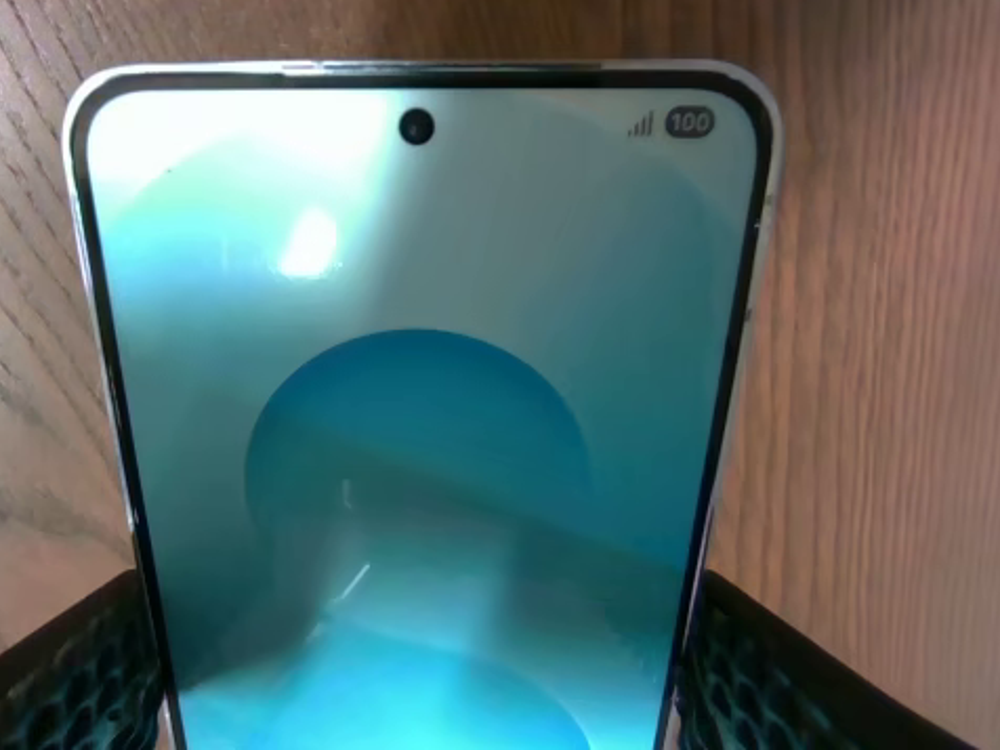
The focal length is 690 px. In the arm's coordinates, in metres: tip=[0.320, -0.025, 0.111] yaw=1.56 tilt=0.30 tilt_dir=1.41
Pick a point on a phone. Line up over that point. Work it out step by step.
Phone: pixel (425, 255)
Going straight down, the gripper lands at: (401, 613)
Gap right in the image ≈ 0.003 m
Gap up in the image ≈ 0.051 m
Image right, in the arm's axes = (cos(yaw), sin(yaw)) = (cos(1.56), sin(1.56)) = (0.011, 1.000)
Image up, in the arm's axes = (-sin(yaw), cos(yaw)) = (-1.000, 0.011)
Move = gap right × image right + gap up × image up = 0.003 × (0.011, 1.000) + 0.051 × (-1.000, 0.011) = (-0.051, 0.004) m
Goal = tip + move = (0.320, -0.025) + (-0.051, 0.004) = (0.269, -0.021) m
Distance to move = √((-0.051)² + 0.004²) = 0.051 m
Lined up before moving (within 0.02 m)? 0.051 ≥ 0.02, so no
